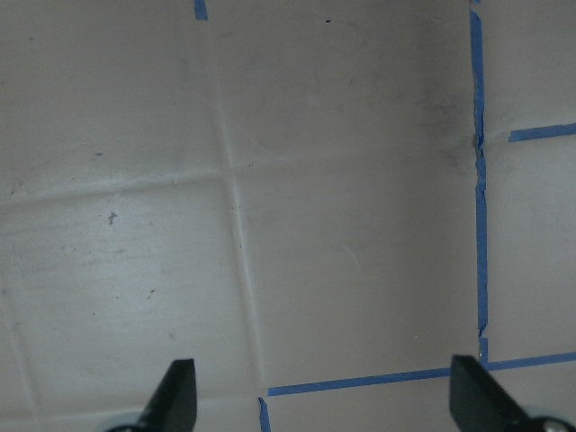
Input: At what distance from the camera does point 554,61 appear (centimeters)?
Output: It's about 37.9cm away.
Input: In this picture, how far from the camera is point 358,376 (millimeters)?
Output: Point 358,376 sits about 448mm away.
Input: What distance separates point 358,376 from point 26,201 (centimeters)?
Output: I get 38.1cm.
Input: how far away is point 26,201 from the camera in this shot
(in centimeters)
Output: Its depth is about 40.4cm.
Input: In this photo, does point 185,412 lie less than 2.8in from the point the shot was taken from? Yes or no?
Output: no
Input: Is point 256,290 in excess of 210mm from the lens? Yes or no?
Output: yes
